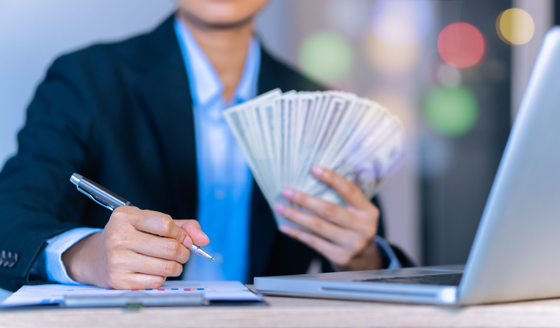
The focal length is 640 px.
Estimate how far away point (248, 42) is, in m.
1.086
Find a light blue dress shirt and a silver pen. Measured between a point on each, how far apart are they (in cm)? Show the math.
Light blue dress shirt: at (213, 173), depth ≈ 97.9 cm
Silver pen: at (113, 202), depth ≈ 58.4 cm
Offset across the image ≈ 5.3 cm
Depth offset = 97.9 − 58.4 = 39.5 cm
Distance = √(offset across the image² + depth offset²) = √(5.3² + 39.5²) = 39.9 cm
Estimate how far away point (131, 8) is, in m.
1.070
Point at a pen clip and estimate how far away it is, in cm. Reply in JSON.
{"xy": [94, 199], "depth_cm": 59.2}
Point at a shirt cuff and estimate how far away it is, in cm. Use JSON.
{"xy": [57, 251], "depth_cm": 58.3}
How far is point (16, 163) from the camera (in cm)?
77.9
